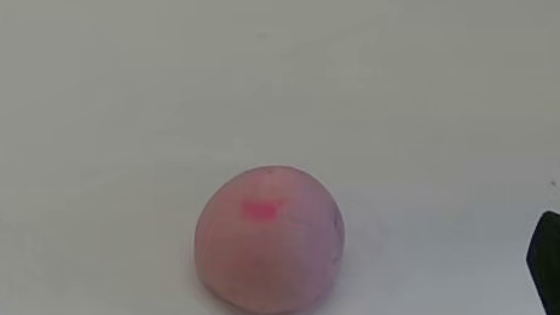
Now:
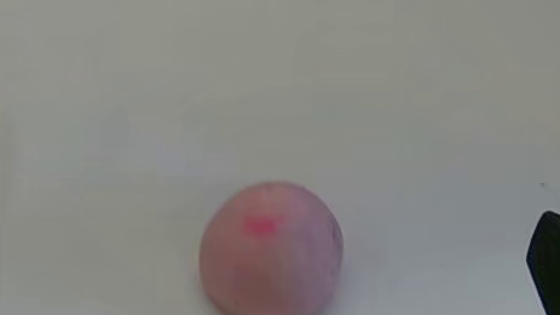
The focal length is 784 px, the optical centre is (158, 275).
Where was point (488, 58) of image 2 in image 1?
[492, 54]
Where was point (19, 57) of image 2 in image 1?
[14, 39]
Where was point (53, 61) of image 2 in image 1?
[49, 44]
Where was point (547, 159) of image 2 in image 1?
[552, 155]
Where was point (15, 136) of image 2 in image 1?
[7, 118]
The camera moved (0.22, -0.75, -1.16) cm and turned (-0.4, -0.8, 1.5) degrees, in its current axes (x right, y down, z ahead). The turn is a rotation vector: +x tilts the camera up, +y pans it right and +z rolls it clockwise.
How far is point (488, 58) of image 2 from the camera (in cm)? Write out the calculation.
In image 1: (492, 54)
Lens distortion: small
With the camera's turn undone = (492, 54) rotated by (0.4, 0.8, -1.5) degrees = (500, 38)
Shift in y = 38 - 58 = -20 px
Pixels from centre = 38 - 275 = -237 px
Depth = (focal length * move down - pixels from centre * move ahead) / shift = (784 * (-0.75) - (-237) * (-1.16)) / (-20) = (-588 - 274.92) / (-20) = -862.92 / (-20) = 43.1 cm
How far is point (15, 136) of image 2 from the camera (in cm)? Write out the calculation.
In image 1: (7, 118)
Lens distortion: small
With the camera's turn undone = (7, 118) rotated by (0.4, 0.8, -1.5) degrees = (14, 117)
Shift in y = 117 - 136 = -19 px
Pixels from centre = 117 - 275 = -158 px
Depth = (focal length * move down - pixels from centre * move ahead) / shift = (784 * (-0.75) - (-158) * (-1.16)) / (-19) = (-588 - 183.28) / (-19) = -771.28 / (-19) = 40.6 cm
